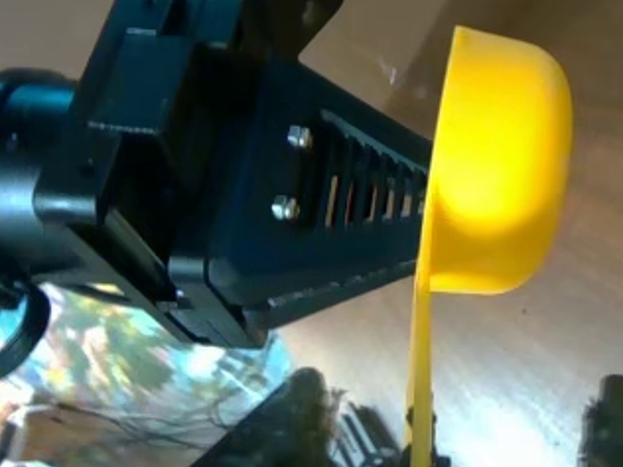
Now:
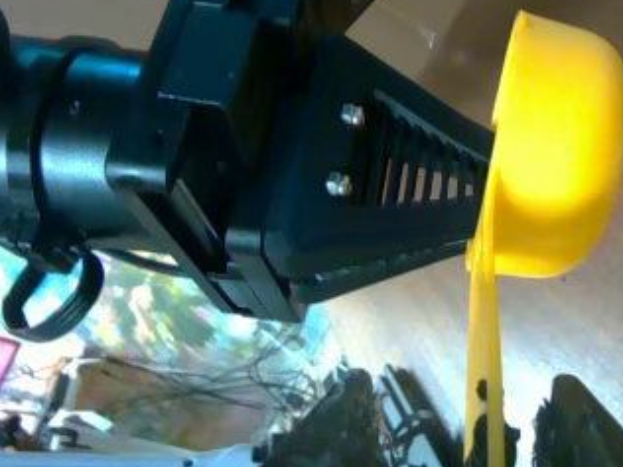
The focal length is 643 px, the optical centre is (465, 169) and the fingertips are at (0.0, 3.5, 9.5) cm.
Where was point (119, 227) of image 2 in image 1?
[66, 260]
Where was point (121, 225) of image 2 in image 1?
[67, 258]
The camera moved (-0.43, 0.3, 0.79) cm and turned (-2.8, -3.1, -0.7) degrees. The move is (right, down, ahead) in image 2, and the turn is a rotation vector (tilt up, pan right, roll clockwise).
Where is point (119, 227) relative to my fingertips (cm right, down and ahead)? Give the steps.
Same point in image 1: (66, 260)
Lens distortion: small
With the camera's turn undone = (66, 260) rotated by (2.8, 3.1, 0.7) degrees = (114, 221)
Disparity in y = 221 - 227 = -6 px, too small to triangulate
Estimated depth ≈ 16.3 cm
Right of the camera = (x - centre x) × depth / focal length = (119 - 465) × 16.3 / 643 = -8.8 cm
Down from the camera = (y - centre y) × depth / focal length = (227 - 169) × 16.3 / 643 = 1.5 cm
Offset = (right, down, depth) - fingertips = (-8.8, 1.5, 16.3) - (0.0, 3.5, 9.5) = (-8.8, -2.0, 6.8) cm
Would closing now pinch that exact spot? no
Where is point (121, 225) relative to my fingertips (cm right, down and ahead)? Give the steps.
Same point in image 1: (67, 258)
Lens distortion: small
With the camera's turn undone = (67, 258) rotated by (2.8, 3.1, 0.7) degrees = (115, 219)
Disparity in x = 115 - 121 = -6 px, too small to triangulate
Estimated depth ≈ 16.3 cm
Right of the camera = (x - centre x) × depth / focal length = (121 - 465) × 16.3 / 643 = -8.7 cm
Down from the camera = (y - centre y) × depth / focal length = (225 - 169) × 16.3 / 643 = 1.4 cm
Offset = (right, down, depth) - fingertips = (-8.7, 1.4, 16.3) - (0.0, 3.5, 9.5) = (-8.7, -2.1, 6.8) cm
Would closing now pinch that exact spot? no
